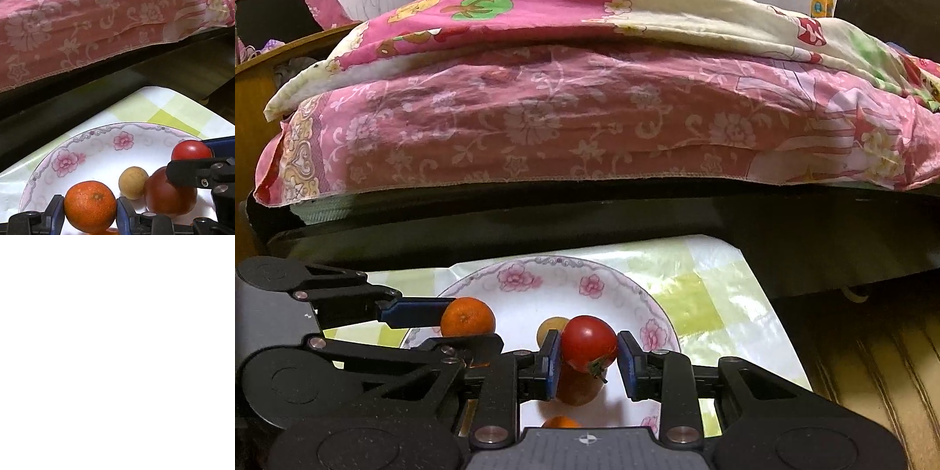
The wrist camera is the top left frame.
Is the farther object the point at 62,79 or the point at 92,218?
the point at 62,79

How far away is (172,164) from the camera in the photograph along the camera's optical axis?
0.510ft

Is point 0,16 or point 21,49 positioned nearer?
point 0,16

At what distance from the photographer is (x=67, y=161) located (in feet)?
0.675

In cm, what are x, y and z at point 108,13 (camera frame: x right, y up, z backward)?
(-0.7, 11.3, -25.2)

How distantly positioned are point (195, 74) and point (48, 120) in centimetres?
30.2

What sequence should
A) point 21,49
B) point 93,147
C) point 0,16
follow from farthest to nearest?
point 93,147
point 21,49
point 0,16

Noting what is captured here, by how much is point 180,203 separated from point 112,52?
0.584ft

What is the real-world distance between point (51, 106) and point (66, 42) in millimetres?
65

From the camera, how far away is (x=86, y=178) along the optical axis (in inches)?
8.26

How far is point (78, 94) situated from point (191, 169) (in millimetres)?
149

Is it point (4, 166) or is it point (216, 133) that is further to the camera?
point (216, 133)

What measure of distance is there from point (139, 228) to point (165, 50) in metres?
0.285

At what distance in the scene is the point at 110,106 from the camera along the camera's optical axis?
29.0 cm

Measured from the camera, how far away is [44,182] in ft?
0.608

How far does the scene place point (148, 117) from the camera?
286mm

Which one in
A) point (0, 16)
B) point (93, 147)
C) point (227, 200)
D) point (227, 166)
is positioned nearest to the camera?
point (227, 200)

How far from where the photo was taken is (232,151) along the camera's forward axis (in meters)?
0.157

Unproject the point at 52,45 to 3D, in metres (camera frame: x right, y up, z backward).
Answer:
(-0.060, 0.069, -0.221)

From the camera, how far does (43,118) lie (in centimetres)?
23.3

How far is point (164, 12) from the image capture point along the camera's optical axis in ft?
1.012

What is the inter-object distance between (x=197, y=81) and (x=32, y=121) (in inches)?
13.22

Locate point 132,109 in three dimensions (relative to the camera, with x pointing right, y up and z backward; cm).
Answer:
(1.8, 0.9, -29.1)
